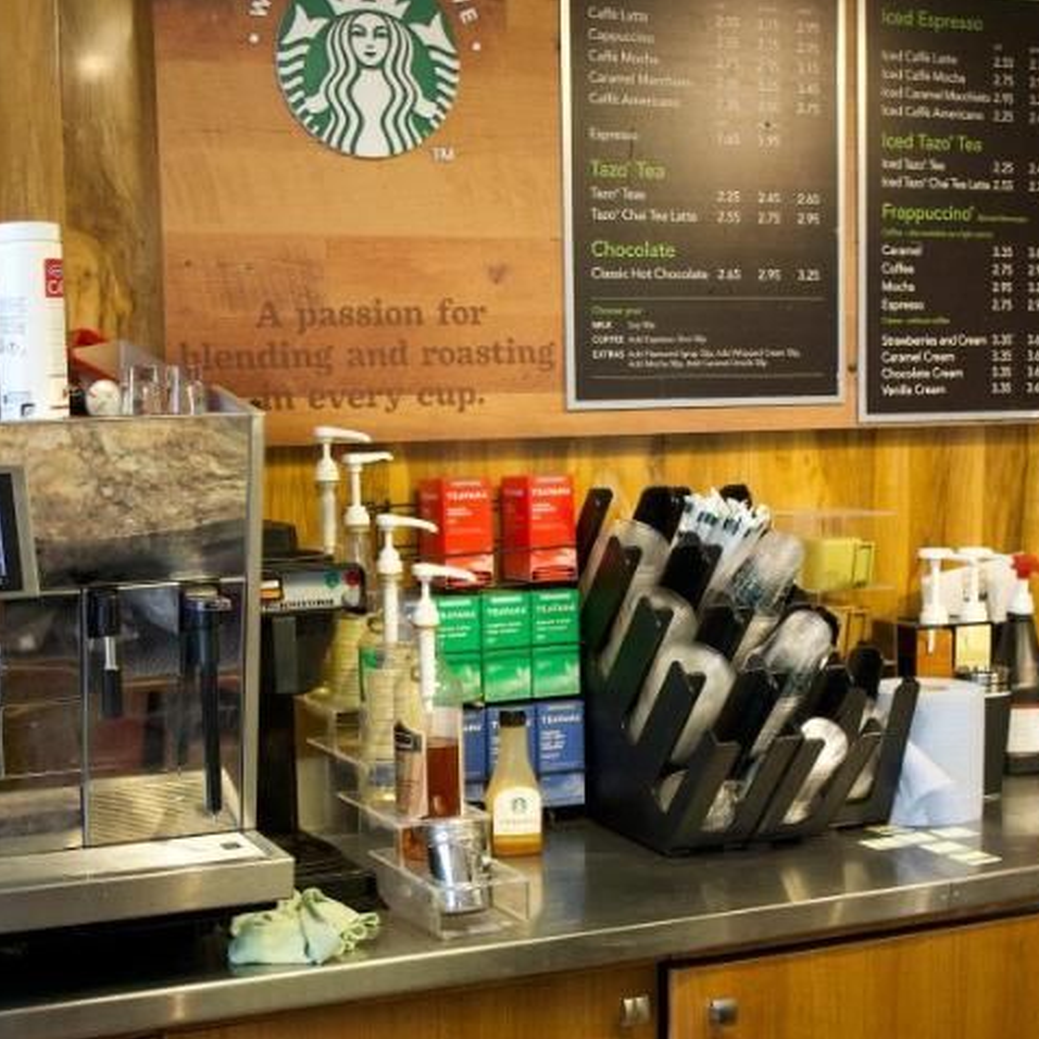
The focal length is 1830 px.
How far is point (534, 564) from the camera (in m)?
2.742
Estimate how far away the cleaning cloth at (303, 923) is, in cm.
219.1
